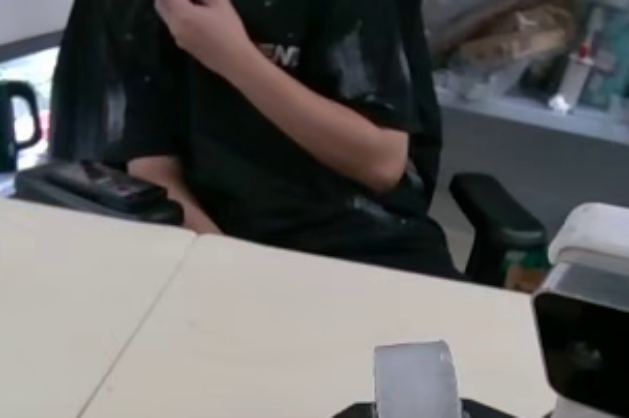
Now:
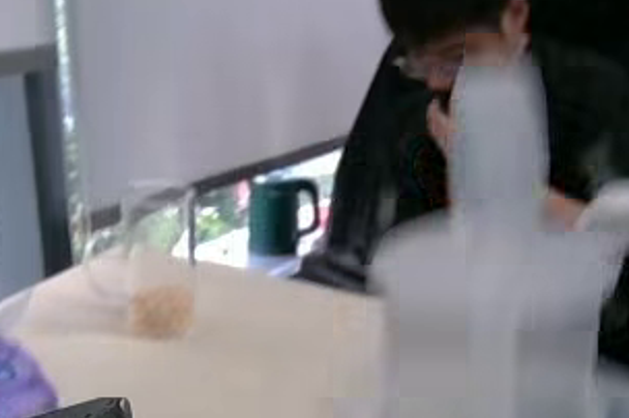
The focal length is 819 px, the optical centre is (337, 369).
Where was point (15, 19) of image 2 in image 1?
out of view
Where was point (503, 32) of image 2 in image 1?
out of view
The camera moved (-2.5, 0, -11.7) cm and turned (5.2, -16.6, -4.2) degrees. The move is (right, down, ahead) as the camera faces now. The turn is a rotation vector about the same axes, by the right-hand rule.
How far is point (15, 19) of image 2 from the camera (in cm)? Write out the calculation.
Same point in image 1: out of view, so can't triangulate
Estimated depth ≈ 94.9 cm
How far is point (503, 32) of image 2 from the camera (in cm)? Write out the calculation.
Same point in image 1: out of view, so can't triangulate
Estimated depth ≈ 105.1 cm
